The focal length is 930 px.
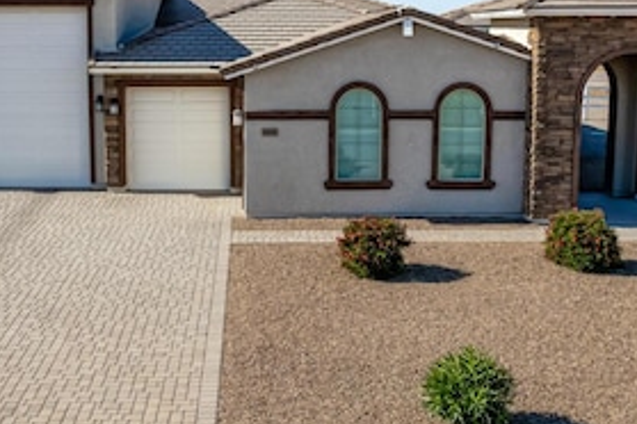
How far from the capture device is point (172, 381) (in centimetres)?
953

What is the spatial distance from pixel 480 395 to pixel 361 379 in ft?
5.47

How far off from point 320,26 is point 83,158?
20.2ft

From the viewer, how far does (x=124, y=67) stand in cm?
1915

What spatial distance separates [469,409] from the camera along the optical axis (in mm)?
8261

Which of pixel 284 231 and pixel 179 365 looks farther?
pixel 284 231

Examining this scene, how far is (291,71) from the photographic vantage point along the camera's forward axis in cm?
1698

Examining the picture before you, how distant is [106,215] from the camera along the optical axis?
17545mm

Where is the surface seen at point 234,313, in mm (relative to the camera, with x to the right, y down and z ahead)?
(-1079, 1276, 11774)

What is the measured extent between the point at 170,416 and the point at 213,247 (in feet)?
21.6

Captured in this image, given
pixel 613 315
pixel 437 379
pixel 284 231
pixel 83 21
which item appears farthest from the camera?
pixel 83 21

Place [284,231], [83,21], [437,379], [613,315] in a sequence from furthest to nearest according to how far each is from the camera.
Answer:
[83,21], [284,231], [613,315], [437,379]

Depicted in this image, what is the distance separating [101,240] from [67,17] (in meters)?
6.41

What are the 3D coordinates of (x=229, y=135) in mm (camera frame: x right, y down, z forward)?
(-1931, -1654, 19862)

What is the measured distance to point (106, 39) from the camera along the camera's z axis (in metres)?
19.7

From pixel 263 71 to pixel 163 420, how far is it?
9446mm

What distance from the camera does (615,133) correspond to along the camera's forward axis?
65.6 ft

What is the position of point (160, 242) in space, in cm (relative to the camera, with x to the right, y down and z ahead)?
(-264, 51, 1543)

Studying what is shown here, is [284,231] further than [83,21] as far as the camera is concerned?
No

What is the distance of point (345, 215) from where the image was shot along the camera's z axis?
17553 mm

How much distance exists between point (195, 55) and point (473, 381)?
12.8 meters

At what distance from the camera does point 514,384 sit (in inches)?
364

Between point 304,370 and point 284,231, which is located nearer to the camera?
point 304,370
